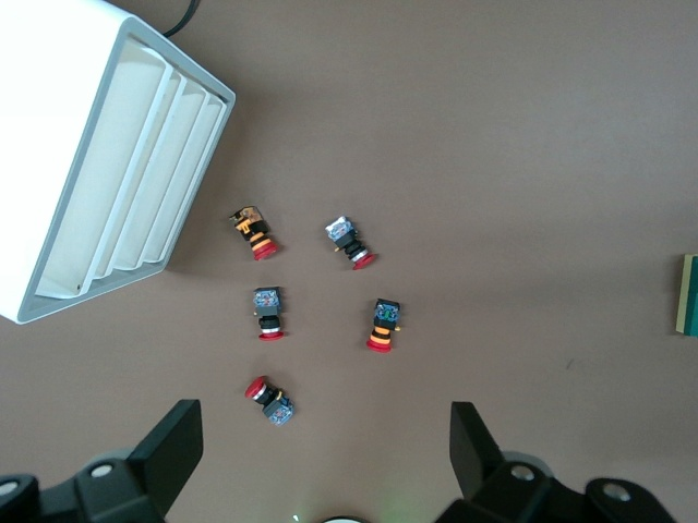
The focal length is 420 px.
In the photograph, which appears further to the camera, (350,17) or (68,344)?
(68,344)

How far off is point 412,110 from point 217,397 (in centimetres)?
54.0

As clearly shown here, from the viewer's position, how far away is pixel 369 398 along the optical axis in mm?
680

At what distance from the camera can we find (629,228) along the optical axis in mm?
626

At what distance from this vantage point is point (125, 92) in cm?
37.0

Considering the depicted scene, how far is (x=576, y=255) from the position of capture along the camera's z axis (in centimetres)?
63.4

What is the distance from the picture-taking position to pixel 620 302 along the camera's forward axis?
645 millimetres

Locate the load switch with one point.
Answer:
(689,294)

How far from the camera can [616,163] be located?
0.61 metres

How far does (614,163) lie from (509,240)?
0.18 m

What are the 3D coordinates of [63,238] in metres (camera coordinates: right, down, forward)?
(-0.260, -0.025, 0.378)

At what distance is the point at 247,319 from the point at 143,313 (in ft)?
0.54

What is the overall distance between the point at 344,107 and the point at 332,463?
0.57m

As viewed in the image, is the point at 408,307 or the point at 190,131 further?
the point at 408,307

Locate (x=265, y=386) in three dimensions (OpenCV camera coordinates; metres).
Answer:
(-0.137, 0.189, 0.665)

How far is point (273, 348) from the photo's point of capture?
671 millimetres

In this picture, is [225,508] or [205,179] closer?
[205,179]

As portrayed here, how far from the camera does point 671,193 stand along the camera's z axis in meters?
0.62
